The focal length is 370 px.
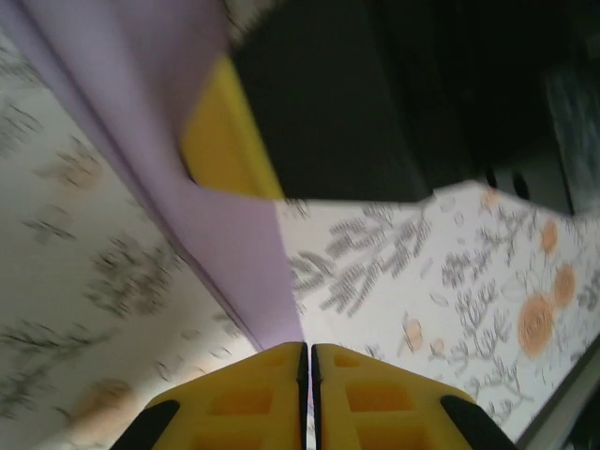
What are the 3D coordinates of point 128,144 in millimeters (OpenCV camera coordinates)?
(-52, -24, 108)

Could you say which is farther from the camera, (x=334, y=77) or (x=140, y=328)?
(x=140, y=328)

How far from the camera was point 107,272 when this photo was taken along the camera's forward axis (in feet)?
0.346

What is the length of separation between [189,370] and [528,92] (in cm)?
11.6

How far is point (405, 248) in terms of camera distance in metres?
0.166

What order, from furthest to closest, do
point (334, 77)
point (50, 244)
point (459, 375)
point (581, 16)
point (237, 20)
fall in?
point (459, 375) > point (237, 20) > point (50, 244) > point (334, 77) > point (581, 16)

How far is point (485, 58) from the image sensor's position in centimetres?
7.1

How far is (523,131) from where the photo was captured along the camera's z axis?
0.065 meters

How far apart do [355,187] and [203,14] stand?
8.3 cm

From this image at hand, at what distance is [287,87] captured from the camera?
7.9 centimetres

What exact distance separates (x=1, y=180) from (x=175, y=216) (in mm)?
44

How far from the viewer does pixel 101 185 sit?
104 millimetres

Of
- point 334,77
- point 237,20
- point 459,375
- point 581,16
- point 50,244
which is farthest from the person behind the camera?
point 459,375

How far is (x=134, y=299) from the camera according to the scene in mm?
109

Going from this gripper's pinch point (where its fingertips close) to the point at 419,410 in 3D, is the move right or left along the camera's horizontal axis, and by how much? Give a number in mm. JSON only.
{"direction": "right", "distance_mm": 17}

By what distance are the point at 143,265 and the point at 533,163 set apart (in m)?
0.103

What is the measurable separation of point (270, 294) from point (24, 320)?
2.83 inches

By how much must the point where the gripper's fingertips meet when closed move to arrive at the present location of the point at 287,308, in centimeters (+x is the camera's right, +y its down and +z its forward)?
(-0.8, -0.4, 4.2)

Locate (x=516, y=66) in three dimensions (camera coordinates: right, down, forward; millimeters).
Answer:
(37, -28, 63)

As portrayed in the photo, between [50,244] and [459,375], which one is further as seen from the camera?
[459,375]

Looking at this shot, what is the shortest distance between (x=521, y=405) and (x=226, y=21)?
25.4 centimetres

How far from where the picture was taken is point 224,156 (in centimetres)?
9.4

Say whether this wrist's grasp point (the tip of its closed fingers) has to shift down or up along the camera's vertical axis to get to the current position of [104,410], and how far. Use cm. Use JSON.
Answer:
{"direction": "down", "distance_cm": 1.9}

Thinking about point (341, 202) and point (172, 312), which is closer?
point (341, 202)

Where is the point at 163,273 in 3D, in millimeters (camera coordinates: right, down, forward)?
(-43, 15, 113)

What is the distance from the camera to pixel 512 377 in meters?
0.211

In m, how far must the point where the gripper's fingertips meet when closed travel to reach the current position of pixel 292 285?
0.045
